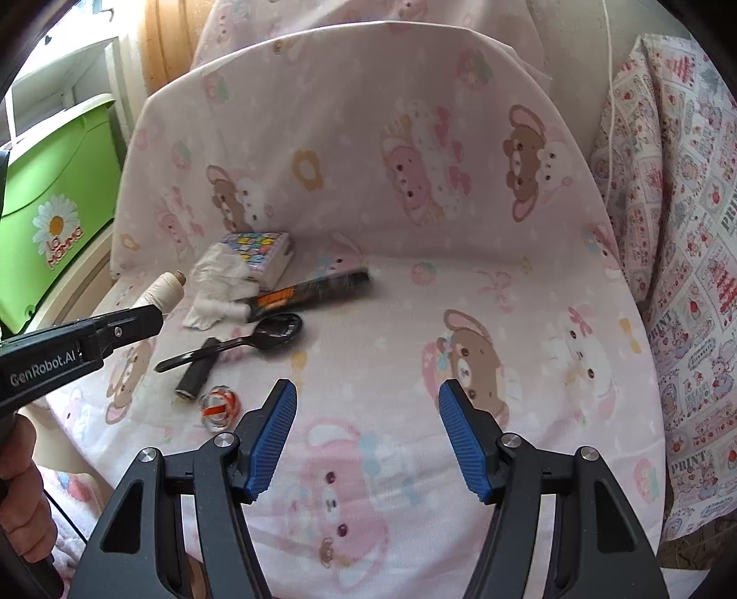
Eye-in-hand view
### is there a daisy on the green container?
yes, a white one

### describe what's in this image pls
A two-fingered gripper with blue pads faces a surface draped in pink cartoon-animal fabric, with a few small items on the left and part of a hand at the left edge.

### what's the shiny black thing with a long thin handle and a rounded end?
a spoon

### Do you think the sheet @ (461, 286) or point (398, 136) is closer to the camera?
point (398, 136)

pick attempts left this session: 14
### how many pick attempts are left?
14 attempts

